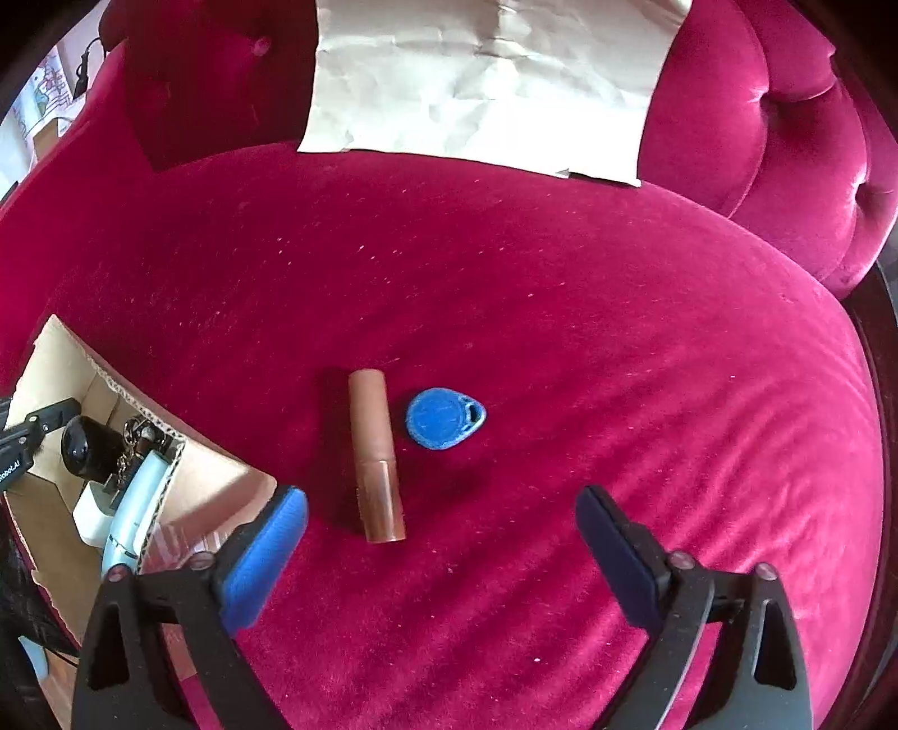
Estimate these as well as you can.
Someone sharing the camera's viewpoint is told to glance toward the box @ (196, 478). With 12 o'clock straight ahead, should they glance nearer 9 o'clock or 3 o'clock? 9 o'clock
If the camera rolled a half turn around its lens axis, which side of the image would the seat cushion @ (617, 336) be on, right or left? Left
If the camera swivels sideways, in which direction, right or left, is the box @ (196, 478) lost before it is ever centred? Right
